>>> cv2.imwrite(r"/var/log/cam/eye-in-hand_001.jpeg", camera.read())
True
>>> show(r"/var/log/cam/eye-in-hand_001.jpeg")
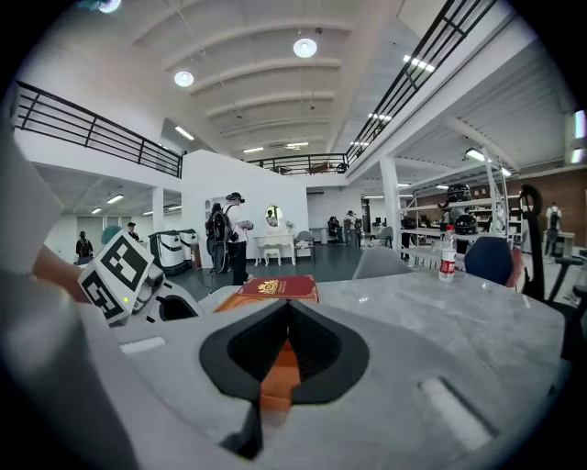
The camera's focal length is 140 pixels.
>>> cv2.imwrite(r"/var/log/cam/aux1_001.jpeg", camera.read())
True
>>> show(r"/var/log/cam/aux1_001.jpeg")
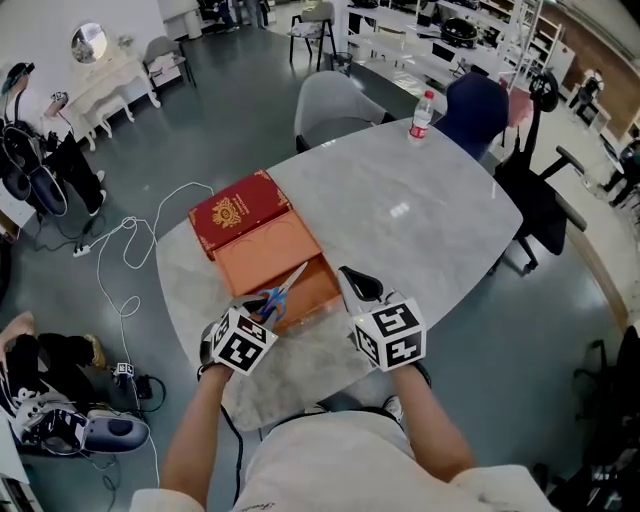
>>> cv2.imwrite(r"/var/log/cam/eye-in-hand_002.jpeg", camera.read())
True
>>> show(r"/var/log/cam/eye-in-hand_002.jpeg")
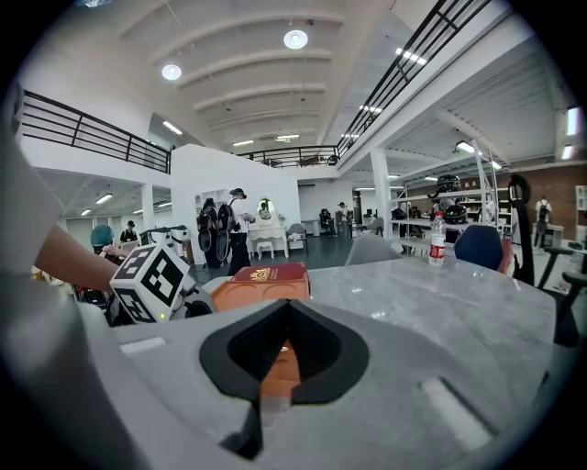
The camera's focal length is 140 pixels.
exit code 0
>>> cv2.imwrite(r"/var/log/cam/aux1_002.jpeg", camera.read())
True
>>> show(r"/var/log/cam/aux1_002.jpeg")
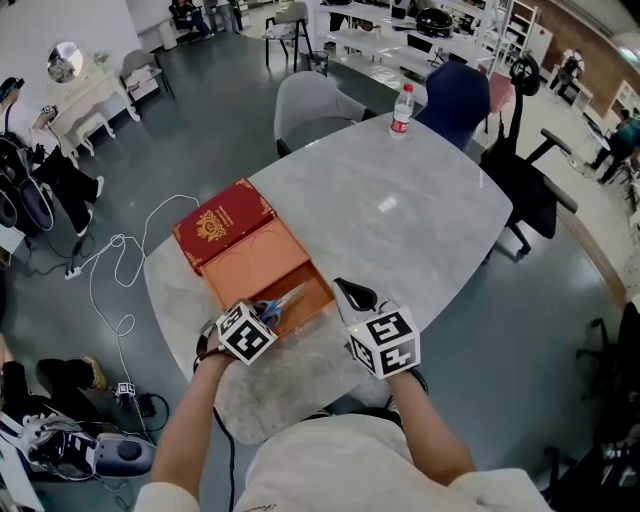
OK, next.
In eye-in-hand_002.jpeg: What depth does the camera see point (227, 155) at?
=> 333 cm
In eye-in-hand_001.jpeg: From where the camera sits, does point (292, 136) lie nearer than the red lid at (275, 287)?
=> no
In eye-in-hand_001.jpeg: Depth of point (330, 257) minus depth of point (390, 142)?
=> 150 cm
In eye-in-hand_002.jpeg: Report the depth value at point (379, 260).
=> 86 cm
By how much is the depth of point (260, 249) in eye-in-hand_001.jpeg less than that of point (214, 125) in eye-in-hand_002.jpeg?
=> 161 cm
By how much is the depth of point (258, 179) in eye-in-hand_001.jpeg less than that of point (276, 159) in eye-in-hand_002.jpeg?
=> 146 cm
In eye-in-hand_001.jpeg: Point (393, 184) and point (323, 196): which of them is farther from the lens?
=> point (323, 196)
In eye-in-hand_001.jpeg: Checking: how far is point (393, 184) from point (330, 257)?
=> 235 cm
